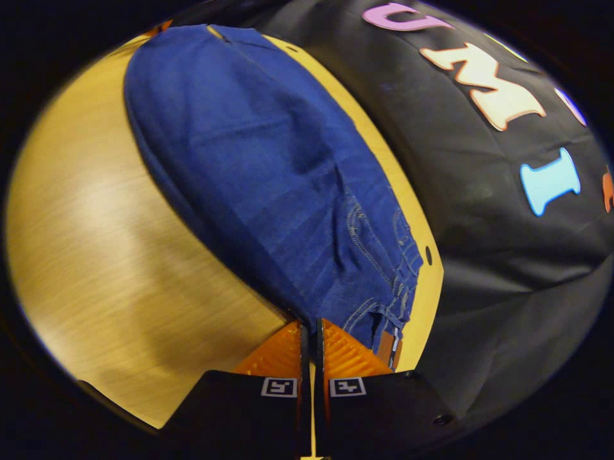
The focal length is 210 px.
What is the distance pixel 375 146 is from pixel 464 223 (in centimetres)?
37.8

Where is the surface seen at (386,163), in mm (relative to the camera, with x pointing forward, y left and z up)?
(444, -190, 182)

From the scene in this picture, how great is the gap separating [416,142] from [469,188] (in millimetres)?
215

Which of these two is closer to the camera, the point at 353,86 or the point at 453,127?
the point at 453,127

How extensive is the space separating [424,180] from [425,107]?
0.838 ft

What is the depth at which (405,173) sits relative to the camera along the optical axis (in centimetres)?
54.6

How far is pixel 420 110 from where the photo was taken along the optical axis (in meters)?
0.419

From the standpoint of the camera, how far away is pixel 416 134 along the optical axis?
0.466 metres

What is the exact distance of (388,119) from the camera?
1.620 feet

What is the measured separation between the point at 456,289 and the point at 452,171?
0.480 metres

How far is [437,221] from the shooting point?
544mm

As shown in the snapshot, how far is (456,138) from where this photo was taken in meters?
0.401

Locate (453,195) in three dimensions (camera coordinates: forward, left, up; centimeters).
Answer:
(47.9, -42.4, 11.7)

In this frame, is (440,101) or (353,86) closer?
(440,101)

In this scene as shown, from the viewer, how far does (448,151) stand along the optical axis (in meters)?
0.434

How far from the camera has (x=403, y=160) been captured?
0.532 meters

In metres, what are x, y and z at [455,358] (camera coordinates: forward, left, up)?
(0.418, -0.505, -0.498)

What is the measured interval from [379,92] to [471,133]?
0.302m

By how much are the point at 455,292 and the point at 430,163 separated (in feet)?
1.748

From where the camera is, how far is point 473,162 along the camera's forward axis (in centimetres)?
40.1
